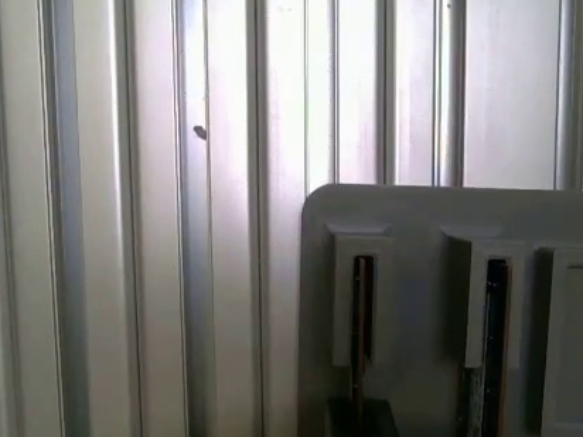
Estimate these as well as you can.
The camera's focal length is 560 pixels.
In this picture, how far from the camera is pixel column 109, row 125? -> 0.175 metres
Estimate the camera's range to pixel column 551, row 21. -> 0.173 metres
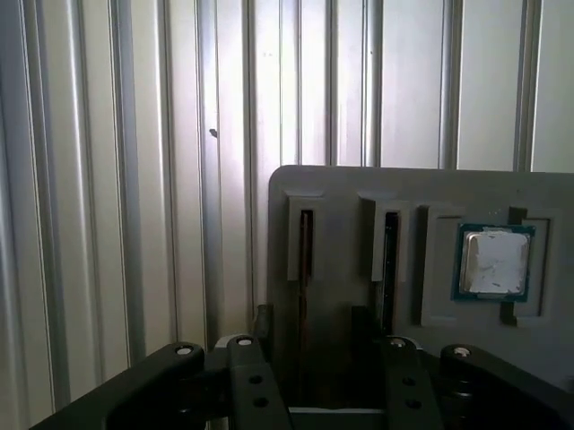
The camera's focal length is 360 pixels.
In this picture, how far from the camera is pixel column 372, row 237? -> 0.159 metres
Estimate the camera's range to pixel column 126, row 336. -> 0.181 metres
